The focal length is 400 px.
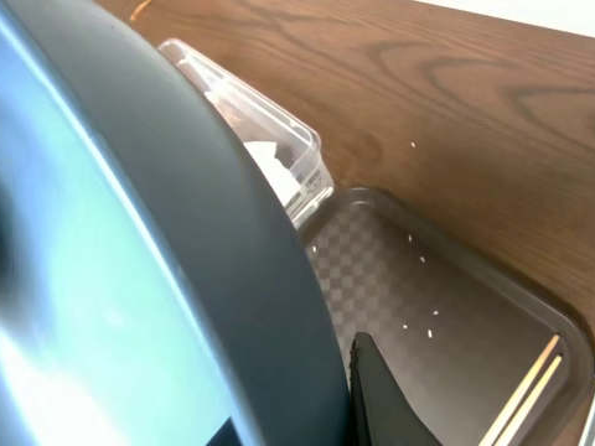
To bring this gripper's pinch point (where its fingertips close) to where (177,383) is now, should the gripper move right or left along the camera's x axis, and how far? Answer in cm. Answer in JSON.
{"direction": "left", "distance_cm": 4.5}

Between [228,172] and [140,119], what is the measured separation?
1.8 cm

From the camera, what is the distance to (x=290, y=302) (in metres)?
0.072

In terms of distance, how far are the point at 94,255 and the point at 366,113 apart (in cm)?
42.9

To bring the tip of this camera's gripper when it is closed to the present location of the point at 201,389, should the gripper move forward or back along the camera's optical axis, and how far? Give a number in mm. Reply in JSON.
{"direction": "forward", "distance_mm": 30}

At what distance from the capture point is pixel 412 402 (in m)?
0.358

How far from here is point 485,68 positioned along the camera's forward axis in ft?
1.532

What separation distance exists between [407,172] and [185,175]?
41.6cm

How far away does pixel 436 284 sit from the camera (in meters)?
0.389

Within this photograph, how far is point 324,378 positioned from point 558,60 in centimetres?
51.4

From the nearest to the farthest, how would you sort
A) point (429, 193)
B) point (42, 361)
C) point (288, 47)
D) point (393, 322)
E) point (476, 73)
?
point (42, 361)
point (393, 322)
point (429, 193)
point (476, 73)
point (288, 47)

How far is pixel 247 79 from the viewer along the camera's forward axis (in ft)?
2.029

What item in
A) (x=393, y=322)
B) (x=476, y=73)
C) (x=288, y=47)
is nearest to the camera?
(x=393, y=322)

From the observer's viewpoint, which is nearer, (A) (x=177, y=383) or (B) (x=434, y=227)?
(A) (x=177, y=383)

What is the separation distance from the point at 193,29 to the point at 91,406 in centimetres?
71.4

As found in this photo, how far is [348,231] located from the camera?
17.68 inches

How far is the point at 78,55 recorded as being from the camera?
0.207 ft

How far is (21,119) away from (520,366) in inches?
14.92

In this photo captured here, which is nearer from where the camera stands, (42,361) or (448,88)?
(42,361)

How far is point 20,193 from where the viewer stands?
13.9 cm

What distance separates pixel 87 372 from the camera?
0.150 m

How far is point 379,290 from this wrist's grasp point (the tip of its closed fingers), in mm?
326

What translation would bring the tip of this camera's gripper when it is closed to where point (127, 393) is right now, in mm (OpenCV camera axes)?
(-66, 25, 50)

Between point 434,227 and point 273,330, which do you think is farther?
point 434,227

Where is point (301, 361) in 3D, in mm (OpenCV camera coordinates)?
(1, 23, 67)

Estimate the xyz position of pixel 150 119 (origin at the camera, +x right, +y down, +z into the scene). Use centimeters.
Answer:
(-2.4, -1.7, 6.7)

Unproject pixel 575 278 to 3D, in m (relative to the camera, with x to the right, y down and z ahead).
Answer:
(0.253, 0.050, 0.347)
